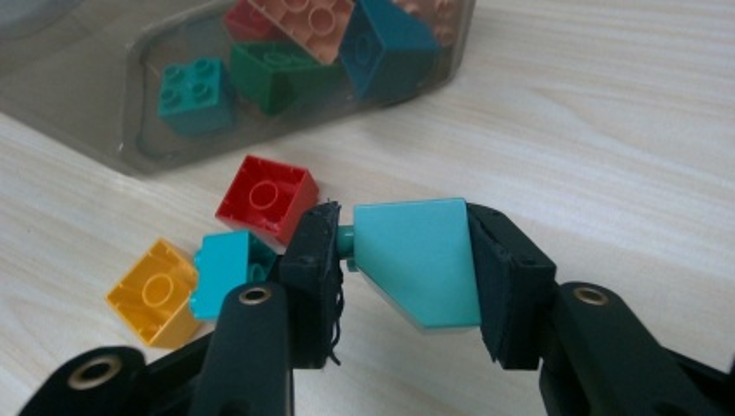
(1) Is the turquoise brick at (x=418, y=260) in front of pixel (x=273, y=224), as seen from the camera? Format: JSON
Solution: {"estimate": true}
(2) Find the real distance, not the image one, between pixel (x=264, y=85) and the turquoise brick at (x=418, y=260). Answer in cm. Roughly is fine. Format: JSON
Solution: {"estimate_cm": 11}
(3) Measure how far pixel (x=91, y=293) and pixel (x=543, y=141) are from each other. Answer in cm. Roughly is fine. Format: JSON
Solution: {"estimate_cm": 23}
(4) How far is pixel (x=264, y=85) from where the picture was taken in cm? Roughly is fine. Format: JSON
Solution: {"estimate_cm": 16}
